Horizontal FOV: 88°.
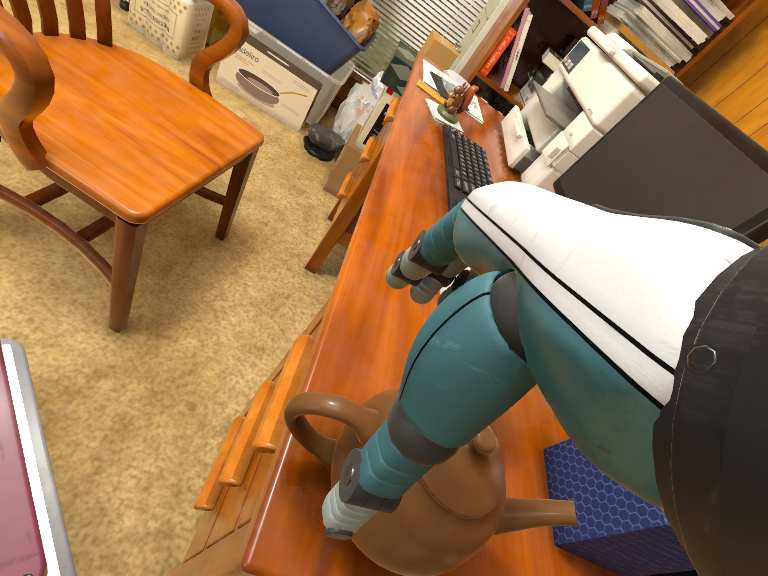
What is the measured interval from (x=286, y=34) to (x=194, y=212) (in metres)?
1.085

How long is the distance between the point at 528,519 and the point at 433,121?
3.031 feet

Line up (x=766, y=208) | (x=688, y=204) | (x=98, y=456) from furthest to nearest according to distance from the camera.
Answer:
(x=98, y=456) > (x=688, y=204) > (x=766, y=208)

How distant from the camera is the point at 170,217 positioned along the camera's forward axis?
134.7cm

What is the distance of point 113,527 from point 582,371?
108.3 cm

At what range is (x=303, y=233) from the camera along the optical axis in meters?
1.650

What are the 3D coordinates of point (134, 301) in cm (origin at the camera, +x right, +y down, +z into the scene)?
(-70.6, 3.8, 111.9)

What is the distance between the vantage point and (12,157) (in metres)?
1.176

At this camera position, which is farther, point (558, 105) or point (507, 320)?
point (558, 105)

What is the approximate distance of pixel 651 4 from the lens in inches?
51.08

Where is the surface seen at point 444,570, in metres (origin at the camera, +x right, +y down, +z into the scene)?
(0.043, 0.198, 0.278)

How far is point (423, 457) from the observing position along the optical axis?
0.107 metres

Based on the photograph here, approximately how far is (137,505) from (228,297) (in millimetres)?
613

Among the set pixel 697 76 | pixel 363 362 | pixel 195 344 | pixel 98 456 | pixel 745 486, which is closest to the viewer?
pixel 745 486

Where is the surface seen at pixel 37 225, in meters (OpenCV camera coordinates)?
(-0.963, -0.174, 1.100)

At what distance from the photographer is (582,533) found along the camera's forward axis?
41.5 centimetres

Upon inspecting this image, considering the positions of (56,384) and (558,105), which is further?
(558,105)

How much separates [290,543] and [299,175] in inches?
69.07

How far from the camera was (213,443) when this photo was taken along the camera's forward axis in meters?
1.015

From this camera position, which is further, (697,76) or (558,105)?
(697,76)

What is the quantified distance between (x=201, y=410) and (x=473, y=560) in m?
0.881

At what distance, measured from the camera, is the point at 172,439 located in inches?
38.30

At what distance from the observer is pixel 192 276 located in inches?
49.66
